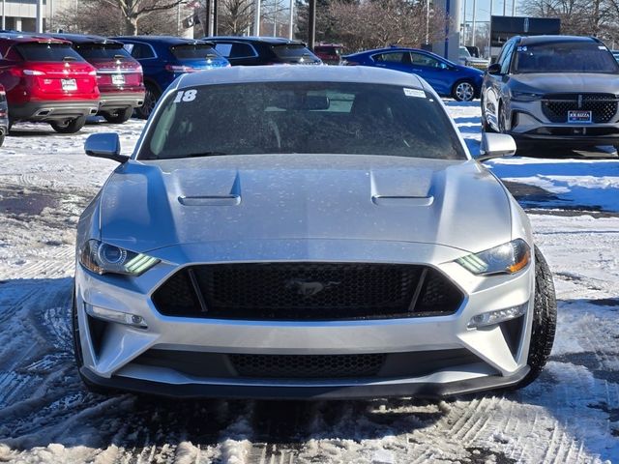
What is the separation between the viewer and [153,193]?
14.5 ft

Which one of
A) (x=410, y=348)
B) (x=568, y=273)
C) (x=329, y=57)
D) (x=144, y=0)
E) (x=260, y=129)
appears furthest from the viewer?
(x=144, y=0)

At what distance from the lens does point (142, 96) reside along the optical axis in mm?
19703

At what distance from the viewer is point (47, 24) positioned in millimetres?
71688

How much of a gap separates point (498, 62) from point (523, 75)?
1.57 m

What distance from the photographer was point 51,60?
54.4 feet

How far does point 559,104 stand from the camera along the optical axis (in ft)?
46.3

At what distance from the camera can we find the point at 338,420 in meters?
4.27

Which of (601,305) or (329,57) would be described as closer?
(601,305)

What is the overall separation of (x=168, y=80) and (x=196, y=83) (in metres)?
15.3

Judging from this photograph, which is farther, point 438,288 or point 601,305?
point 601,305

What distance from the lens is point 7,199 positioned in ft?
33.4

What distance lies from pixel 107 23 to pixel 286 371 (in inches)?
2182

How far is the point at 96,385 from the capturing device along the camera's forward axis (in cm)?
401

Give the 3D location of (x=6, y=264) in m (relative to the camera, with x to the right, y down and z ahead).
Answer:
(-2.12, 0.23, 7.25)

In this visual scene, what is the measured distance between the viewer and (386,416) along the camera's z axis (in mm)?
4336

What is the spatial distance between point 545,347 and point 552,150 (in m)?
12.0

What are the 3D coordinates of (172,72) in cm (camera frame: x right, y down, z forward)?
(-275, -322, 2081)

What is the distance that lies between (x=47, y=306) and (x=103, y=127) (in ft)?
44.1

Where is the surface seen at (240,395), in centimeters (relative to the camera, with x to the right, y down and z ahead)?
(-26, 61, 384)

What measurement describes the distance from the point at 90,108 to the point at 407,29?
113 feet

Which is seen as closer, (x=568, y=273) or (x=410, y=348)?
(x=410, y=348)

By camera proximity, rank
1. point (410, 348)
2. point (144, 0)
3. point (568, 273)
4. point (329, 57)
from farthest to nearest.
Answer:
point (144, 0) > point (329, 57) > point (568, 273) > point (410, 348)
